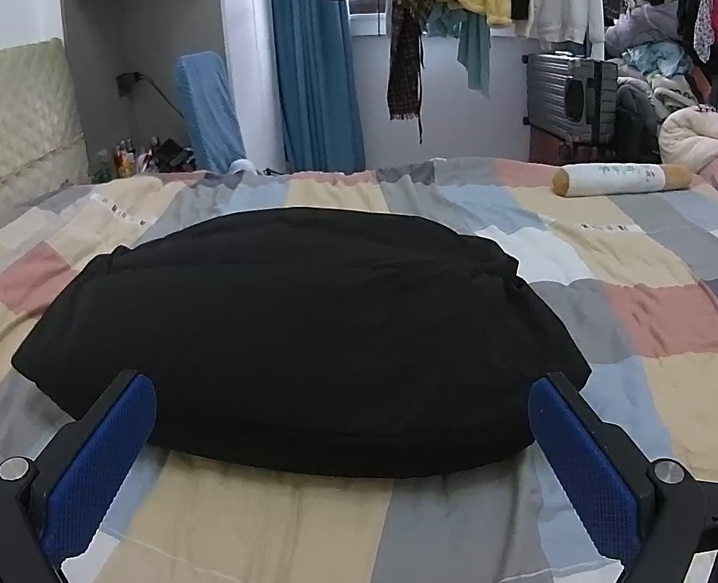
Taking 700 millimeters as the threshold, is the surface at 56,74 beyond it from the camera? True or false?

True

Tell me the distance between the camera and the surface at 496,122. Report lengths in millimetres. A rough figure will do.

Estimated at 2291 millimeters.

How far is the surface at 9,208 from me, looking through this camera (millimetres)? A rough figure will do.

848 millimeters.

